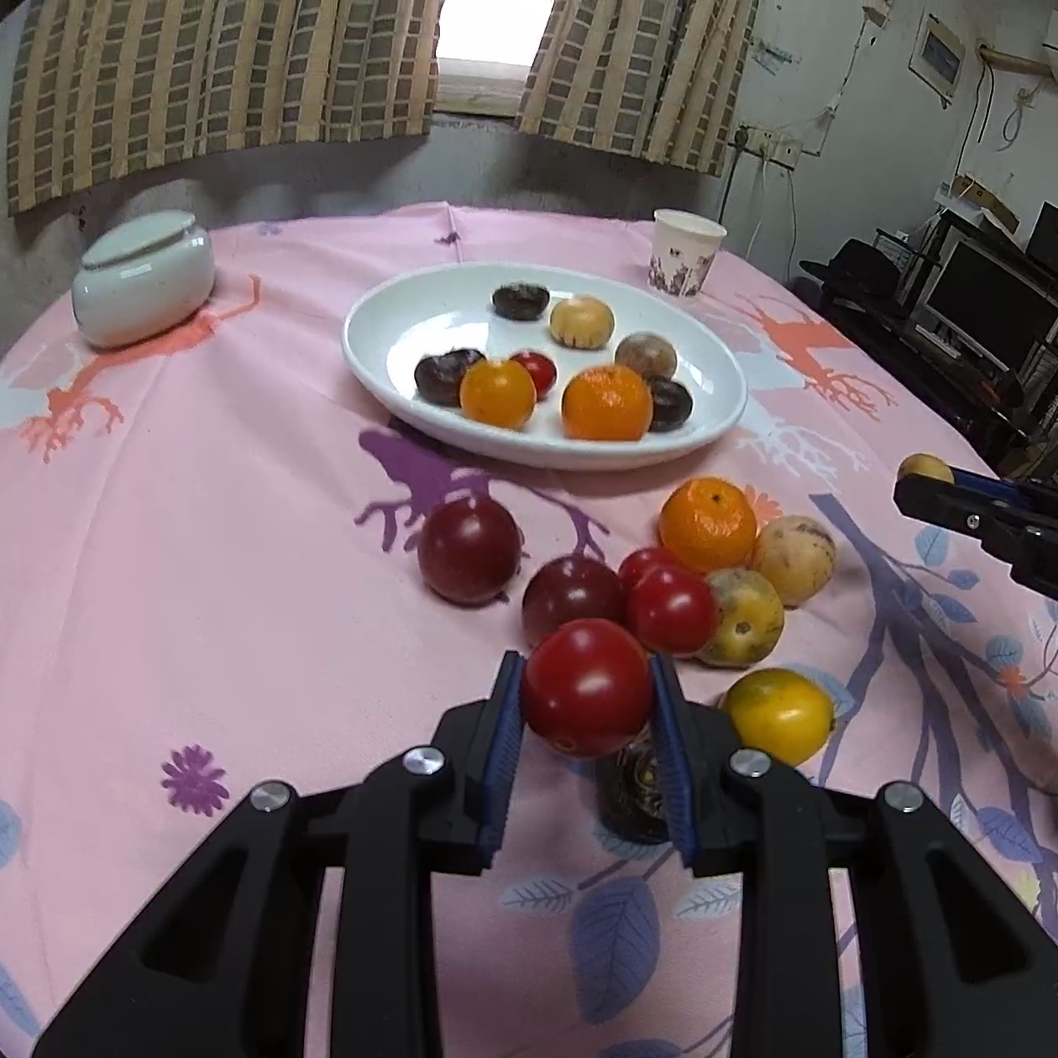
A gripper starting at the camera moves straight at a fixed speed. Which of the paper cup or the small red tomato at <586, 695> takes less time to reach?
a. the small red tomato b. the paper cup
a.

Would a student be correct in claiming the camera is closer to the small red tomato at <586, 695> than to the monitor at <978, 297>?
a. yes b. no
a.

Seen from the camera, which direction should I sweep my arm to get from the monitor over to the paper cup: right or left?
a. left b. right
a.

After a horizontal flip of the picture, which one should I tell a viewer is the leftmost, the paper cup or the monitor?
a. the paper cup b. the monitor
b.

